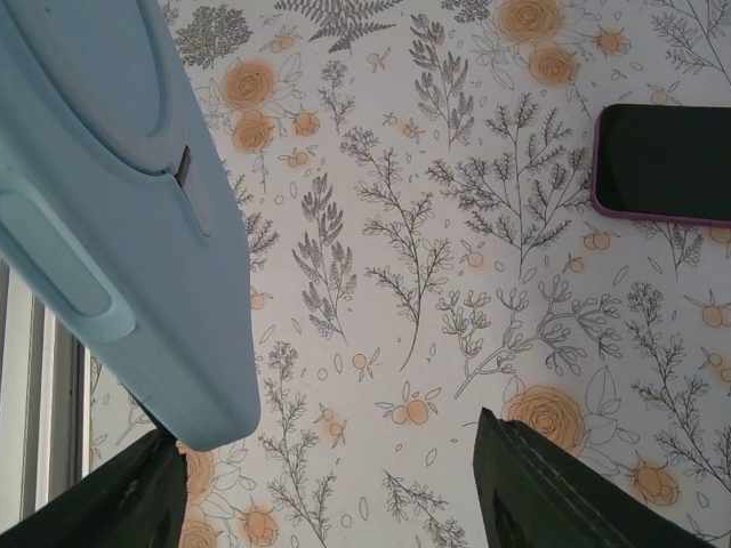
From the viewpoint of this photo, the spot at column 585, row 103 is 311 mm away.
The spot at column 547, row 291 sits 281 mm from the camera.
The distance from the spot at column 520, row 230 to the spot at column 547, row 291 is 39 mm.
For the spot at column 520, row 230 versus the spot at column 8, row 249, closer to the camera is the spot at column 8, row 249.
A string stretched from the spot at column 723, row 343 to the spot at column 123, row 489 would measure 293 mm.
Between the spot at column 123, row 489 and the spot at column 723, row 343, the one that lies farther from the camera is the spot at column 723, row 343.
